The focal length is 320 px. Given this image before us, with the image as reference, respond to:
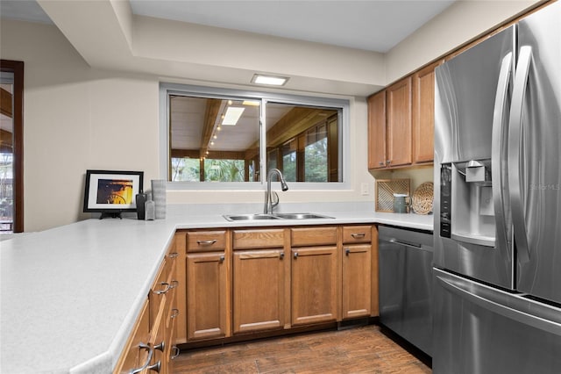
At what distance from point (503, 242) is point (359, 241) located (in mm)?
1213

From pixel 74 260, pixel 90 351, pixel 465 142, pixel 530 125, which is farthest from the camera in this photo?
pixel 465 142

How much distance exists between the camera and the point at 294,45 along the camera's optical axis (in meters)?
2.64

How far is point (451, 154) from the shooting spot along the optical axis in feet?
5.13

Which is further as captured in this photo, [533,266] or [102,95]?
[102,95]

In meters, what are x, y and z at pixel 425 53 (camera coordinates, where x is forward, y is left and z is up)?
(2.42, -1.09, 1.00)

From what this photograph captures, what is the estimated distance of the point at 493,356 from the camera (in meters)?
1.37

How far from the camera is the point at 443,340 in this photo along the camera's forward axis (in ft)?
5.43

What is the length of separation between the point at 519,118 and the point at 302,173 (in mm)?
2069

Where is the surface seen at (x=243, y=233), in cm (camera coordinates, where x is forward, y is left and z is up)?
(221, 26, -32)

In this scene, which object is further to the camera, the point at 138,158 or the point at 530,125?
the point at 138,158

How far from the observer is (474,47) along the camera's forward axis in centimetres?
146

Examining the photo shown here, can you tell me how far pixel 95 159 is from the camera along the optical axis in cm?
248

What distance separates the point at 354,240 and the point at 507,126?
1375 millimetres

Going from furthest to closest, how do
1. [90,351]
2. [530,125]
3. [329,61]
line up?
[329,61]
[530,125]
[90,351]

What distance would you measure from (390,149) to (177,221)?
189 centimetres

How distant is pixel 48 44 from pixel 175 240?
1.77 metres

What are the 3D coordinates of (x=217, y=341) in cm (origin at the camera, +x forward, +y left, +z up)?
(221, 43, -106)

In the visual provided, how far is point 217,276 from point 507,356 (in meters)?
1.59

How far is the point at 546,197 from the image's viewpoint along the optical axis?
1.16 m

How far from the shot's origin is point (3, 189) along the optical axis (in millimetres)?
2336

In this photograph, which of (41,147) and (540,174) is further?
(41,147)

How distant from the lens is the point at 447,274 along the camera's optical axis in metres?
1.63
